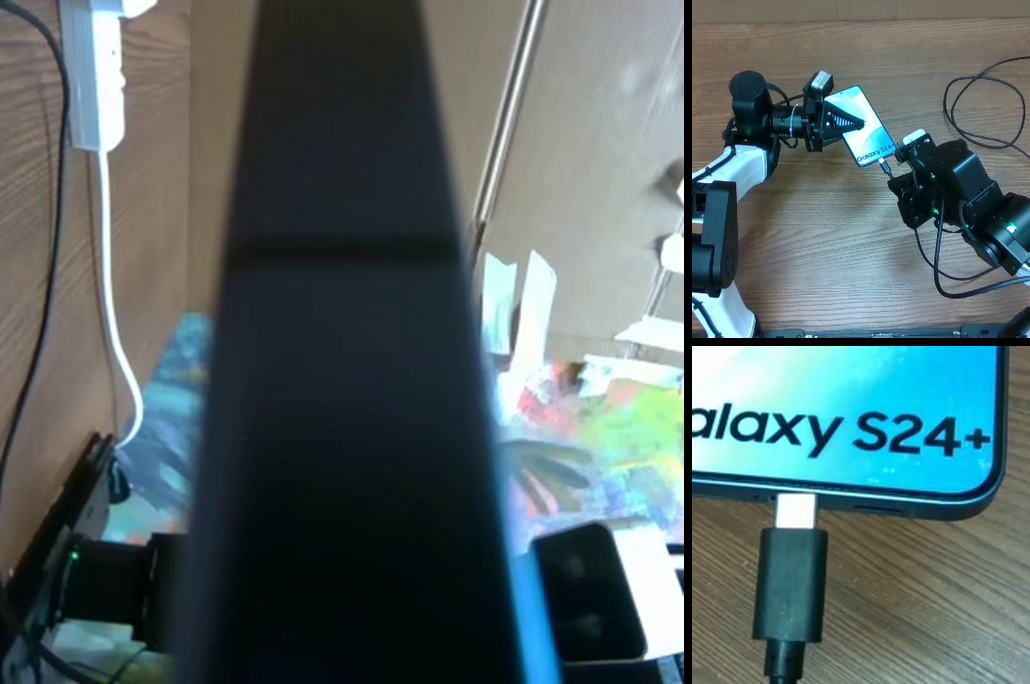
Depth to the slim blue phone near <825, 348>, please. 0.109 m.
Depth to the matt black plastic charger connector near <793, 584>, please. 0.089 m.
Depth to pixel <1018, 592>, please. 0.306 m.
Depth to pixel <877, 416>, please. 0.103 m.
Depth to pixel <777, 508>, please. 0.095 m.
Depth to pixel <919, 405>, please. 0.104 m.
